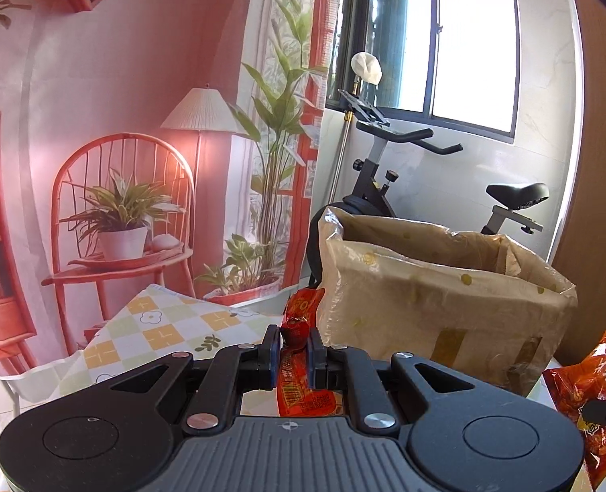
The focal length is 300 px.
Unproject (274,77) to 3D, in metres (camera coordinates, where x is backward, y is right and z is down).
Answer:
(-0.850, -0.085, -0.540)

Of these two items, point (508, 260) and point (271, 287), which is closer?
point (508, 260)

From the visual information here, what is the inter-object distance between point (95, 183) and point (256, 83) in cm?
54.4

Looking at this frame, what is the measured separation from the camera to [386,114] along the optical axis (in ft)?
5.011

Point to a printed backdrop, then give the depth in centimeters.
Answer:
[127,171], 64.4 centimeters

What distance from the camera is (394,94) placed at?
156.0 cm

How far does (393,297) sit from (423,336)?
0.052 meters

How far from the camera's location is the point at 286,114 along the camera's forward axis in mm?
940

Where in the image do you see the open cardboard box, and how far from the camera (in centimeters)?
(437, 295), 23.5 centimeters

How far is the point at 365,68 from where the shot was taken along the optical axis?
1.455 meters

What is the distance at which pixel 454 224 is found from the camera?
1270 millimetres

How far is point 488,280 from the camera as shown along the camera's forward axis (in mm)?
224

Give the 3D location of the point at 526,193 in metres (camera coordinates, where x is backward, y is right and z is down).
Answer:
(-0.736, 0.696, -0.172)

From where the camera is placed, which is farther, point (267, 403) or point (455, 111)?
point (455, 111)

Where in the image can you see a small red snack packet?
(298, 376)

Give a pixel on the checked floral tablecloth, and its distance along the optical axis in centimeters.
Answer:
[164, 332], 44.1 centimeters

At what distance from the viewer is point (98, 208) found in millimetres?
618

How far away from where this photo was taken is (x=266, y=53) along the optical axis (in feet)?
2.594

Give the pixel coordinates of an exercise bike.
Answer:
[367,181]

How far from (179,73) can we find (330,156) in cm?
109.0

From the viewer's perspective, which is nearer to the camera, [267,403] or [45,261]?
[267,403]

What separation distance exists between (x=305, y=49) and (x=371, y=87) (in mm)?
866
